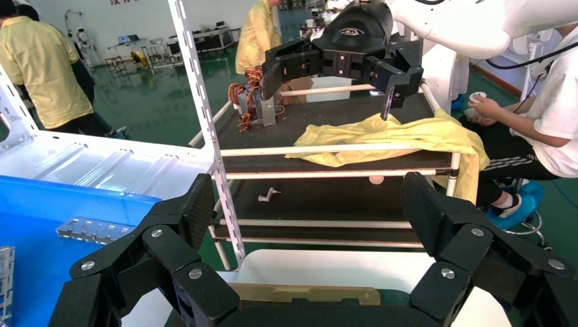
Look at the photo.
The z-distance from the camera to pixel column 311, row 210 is 5.1 feet.
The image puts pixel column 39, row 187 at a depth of 1.5 feet.
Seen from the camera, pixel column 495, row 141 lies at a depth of 4.7 feet.
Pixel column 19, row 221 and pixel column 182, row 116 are 12.8 feet apart.
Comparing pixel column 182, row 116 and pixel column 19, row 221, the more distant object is pixel column 182, row 116.
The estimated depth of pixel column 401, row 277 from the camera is 2.4 feet.
